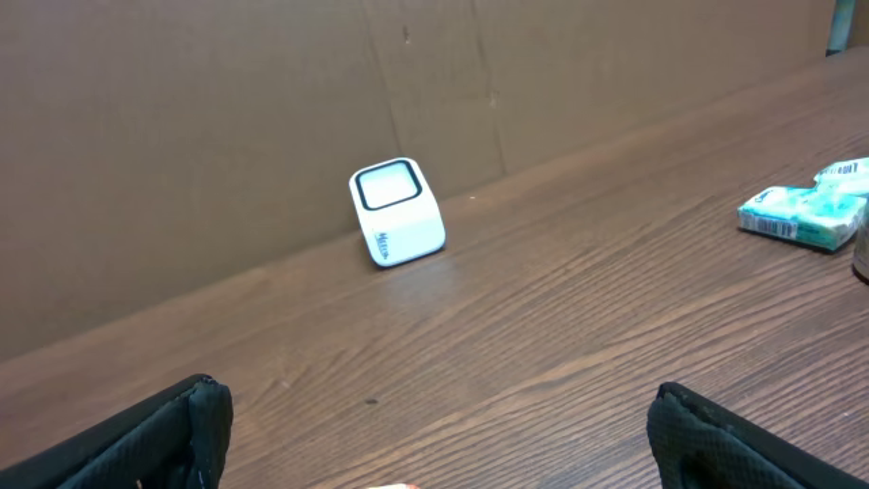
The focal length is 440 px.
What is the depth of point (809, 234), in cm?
36.3
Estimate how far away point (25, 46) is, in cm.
45.8
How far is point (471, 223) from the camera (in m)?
0.565
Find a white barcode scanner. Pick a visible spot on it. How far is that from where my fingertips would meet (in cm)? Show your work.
Where the fingertips would meet: at (431, 402), depth: about 9.5 cm
White barcode scanner: at (394, 197), depth: about 51.4 cm
Ahead = object depth - fingertip depth = 51.4 - 9.5 = 41.9 cm
Right of the fingertips: about -4.7 cm
Down from the fingertips: about -9.0 cm
Straight-line distance = sqrt(ahead^2 + right^2 + down^2) = sqrt(41.9^2 + (-4.7)^2 + (-9.0)^2) = 43.1 cm
